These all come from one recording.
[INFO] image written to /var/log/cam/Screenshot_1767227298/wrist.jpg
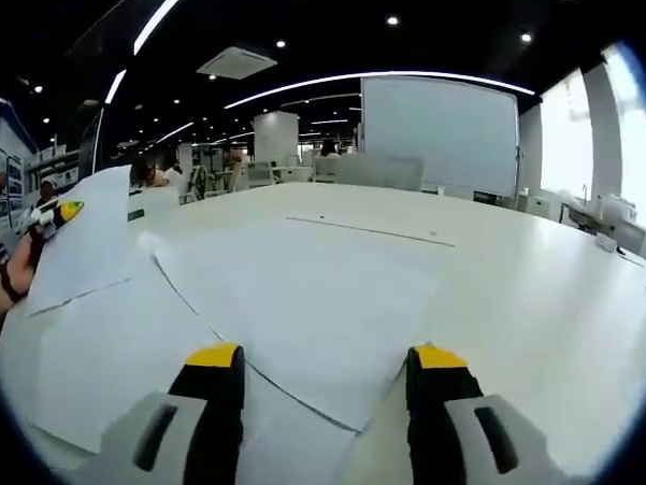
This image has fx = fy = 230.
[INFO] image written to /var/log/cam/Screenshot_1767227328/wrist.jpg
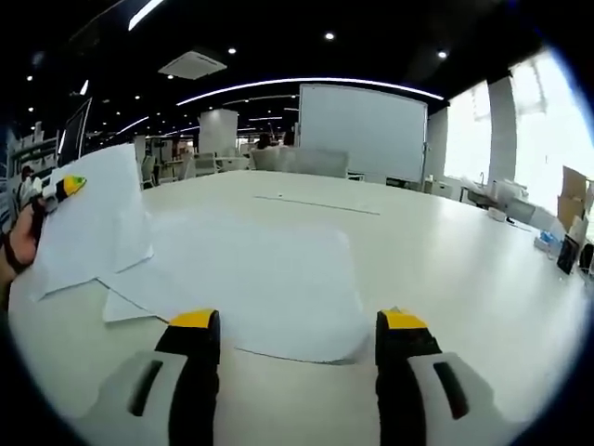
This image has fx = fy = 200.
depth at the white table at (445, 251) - 9 in
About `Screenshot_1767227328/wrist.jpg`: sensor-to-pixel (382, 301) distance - 6 in
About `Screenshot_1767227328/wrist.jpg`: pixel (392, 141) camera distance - 44 in
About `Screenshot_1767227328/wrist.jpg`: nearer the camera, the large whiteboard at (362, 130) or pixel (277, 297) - pixel (277, 297)
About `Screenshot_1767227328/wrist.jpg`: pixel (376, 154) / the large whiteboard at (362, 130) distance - 7 in
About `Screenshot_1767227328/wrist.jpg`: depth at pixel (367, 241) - 10 in
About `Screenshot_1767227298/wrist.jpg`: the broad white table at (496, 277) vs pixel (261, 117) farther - pixel (261, 117)
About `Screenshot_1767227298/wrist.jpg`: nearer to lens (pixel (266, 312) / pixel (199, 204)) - pixel (266, 312)
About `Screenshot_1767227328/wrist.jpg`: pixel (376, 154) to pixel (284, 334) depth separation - 41 in
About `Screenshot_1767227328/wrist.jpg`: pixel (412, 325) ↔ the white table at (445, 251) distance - 9 in
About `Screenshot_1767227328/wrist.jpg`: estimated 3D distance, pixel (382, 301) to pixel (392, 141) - 50 in
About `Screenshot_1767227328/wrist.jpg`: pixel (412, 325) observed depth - 3 in
